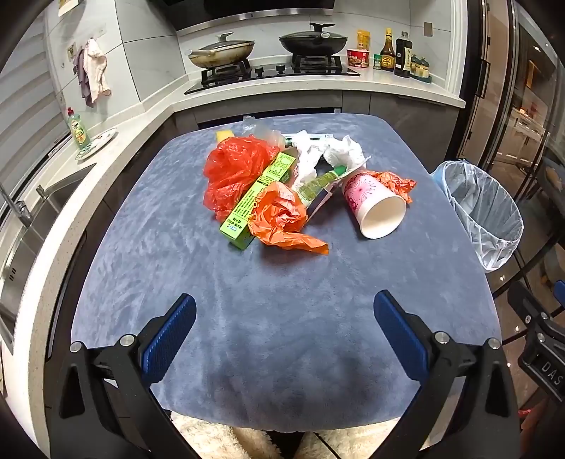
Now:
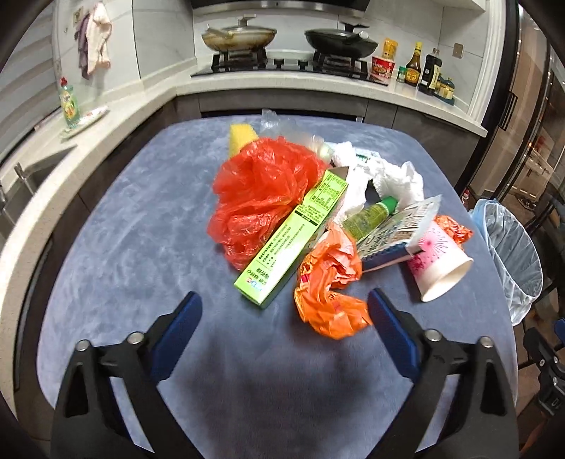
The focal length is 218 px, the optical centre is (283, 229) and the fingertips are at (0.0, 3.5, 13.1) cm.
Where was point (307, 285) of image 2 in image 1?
[254, 214]
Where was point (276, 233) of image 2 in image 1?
[245, 195]
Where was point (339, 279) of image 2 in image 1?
[289, 220]
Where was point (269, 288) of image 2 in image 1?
[241, 228]
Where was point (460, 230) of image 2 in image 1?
[401, 181]
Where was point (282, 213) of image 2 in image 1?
[247, 182]
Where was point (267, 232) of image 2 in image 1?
[238, 194]
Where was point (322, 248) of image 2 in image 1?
[263, 193]
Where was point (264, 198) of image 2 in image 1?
[234, 174]
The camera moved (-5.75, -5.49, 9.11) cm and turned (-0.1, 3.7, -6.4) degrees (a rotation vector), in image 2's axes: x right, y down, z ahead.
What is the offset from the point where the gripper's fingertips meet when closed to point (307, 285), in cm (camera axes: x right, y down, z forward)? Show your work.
Same point in image 1: (254, 214)
Lens distortion: small
Without the rotation = (254, 214) rotated by (0.1, -3.7, 6.4) degrees = (241, 209)
Disparity in y = 209 - 285 = -76 px
Pixels from centre = 209 - 229 = -20 px
Depth = (focal length * move down - pixels from centre * move ahead) / disparity = (218 * (-5.49) - (-20) * 9.11) / (-76) = (-1196.82 - (-182.2)) / (-76) = -1014.62 / (-76) = 13.4 cm
Right of the camera = (x - centre x) * depth / focal length = (307 - 283) * 13.4 / 218 = 1.5 cm
Down from the camera = (y - centre y) * depth / focal length = (285 - 229) * 13.4 / 218 = 3.4 cm
Offset = (right, down, depth) - fingertips = (1.5, 3.4, 13.4) - (0.0, 3.5, 13.1) = (1.5, -0.1, 0.3) cm
If I closed now, would that point be between the fingertips? yes
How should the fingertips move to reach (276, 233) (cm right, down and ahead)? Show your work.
Same point in image 1: (245, 195)
Lens distortion: small
Without the rotation = (245, 195) rotated by (0.1, -3.7, 6.4) degrees = (234, 189)
Disparity in y = 189 - 233 = -44 px
Pixels from centre = 189 - 229 = -40 px
Depth = (focal length * move down - pixels from centre * move ahead) / disparity = (218 * (-5.49) - (-40) * 9.11) / (-44) = (-1196.82 - (-364.4)) / (-44) = -832.42 / (-44) = 18.9 cm
Right of the camera = (x - centre x) * depth / focal length = (276 - 283) * 18.9 / 218 = -0.6 cm
Down from the camera = (y - centre y) * depth / focal length = (233 - 229) * 18.9 / 218 = 0.3 cm
Offset = (right, down, depth) - fingertips = (-0.6, 0.3, 18.9) - (0.0, 3.5, 13.1) = (-0.6, -3.2, 5.8) cm
If I closed now, would that point be between the fingertips? no
